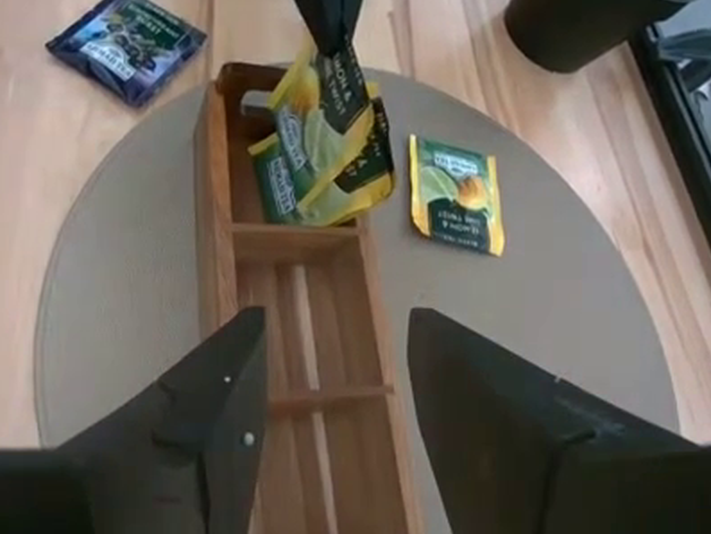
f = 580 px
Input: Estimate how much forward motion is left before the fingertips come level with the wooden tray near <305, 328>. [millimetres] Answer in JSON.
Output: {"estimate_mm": 170}
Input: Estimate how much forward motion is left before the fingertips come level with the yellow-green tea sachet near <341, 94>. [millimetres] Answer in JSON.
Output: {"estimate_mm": 159}
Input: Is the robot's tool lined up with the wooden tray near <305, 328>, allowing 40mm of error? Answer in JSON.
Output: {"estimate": false}
